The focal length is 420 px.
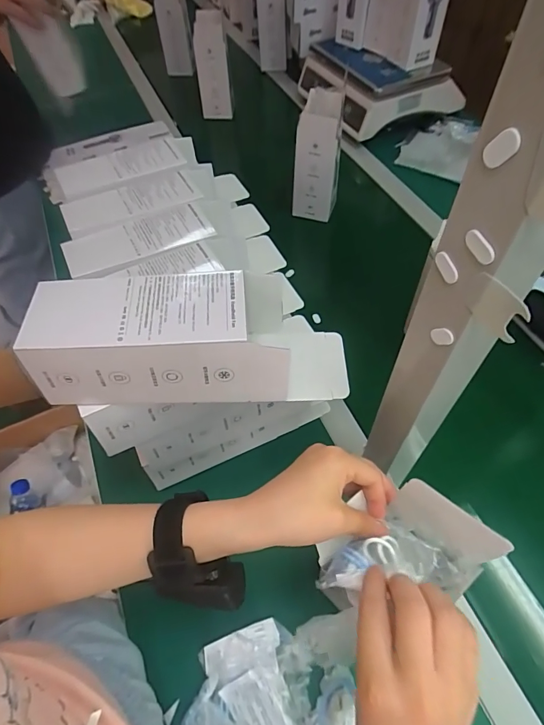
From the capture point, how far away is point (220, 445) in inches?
19.77

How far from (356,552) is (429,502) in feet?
0.211

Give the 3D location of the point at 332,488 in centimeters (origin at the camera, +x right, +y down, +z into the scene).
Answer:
(4.3, 8.9, 29.7)

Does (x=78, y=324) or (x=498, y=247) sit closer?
(x=498, y=247)

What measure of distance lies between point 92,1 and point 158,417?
160.1cm

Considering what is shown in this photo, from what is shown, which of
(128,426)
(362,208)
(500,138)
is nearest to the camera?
(500,138)

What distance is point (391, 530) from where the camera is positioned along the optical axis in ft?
1.020

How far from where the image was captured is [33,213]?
875 mm

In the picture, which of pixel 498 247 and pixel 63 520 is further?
pixel 63 520

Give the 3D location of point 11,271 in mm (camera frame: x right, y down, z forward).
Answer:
(-592, -207, 953)

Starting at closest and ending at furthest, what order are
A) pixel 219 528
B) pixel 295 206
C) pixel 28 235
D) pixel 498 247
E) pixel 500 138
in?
pixel 500 138 → pixel 498 247 → pixel 219 528 → pixel 295 206 → pixel 28 235

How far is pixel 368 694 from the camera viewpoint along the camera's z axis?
22.3 centimetres

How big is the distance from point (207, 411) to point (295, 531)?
0.557ft

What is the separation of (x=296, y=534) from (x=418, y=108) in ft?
3.273

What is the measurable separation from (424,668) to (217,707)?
26.6 centimetres

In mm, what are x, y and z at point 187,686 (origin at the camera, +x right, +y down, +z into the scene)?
(-83, 318, 412)

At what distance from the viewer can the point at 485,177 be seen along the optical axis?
0.179 m

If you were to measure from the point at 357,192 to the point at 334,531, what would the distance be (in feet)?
3.033

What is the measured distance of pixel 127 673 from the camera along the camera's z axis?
0.366 metres

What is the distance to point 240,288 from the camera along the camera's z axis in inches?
12.79

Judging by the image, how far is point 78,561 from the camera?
291 millimetres

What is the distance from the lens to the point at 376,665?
0.746 feet

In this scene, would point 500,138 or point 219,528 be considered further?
point 219,528
